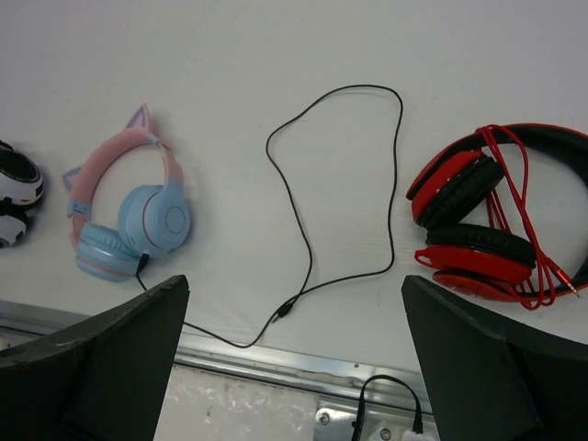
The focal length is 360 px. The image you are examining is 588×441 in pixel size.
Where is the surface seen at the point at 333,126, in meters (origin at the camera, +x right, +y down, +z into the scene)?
(0.042, -0.115, 0.430)

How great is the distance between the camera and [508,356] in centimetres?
7.5

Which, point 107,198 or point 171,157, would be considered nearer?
point 171,157

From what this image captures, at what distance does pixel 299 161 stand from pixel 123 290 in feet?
0.94

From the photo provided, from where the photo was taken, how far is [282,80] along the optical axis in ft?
1.52

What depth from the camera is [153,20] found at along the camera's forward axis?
1.825ft

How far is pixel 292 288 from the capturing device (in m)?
0.41

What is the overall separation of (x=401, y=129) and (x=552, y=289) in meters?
0.22

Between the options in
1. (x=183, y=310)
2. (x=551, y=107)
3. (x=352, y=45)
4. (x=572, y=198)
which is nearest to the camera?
(x=183, y=310)

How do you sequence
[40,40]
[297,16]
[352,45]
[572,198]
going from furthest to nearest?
[40,40] > [297,16] > [352,45] > [572,198]

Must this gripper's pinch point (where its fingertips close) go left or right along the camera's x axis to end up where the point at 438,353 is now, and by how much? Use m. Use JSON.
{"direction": "right", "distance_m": 0.045}

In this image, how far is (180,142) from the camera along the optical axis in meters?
0.49

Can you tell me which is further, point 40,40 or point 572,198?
point 40,40

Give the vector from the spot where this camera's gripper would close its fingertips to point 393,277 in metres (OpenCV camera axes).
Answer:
(0.101, 0.033, 0.228)

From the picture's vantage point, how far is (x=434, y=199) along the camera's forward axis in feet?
0.98

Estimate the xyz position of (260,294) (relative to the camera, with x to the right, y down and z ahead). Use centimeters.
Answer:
(-4.4, 8.2, 41.7)

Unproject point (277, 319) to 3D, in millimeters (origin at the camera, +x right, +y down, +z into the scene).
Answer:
(-24, 108, 405)

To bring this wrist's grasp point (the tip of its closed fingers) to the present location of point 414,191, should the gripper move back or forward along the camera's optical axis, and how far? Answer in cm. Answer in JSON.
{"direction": "forward", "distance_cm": 18.3}

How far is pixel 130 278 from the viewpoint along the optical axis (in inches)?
18.73

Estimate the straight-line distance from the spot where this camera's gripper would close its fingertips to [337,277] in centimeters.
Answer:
25.2

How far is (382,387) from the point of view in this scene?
35.6 cm

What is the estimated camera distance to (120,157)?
1.712ft

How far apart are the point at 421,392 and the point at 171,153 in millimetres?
394

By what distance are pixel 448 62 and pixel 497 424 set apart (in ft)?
1.36

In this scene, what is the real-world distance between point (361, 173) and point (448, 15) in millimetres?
211

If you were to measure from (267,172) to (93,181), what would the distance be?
0.881ft
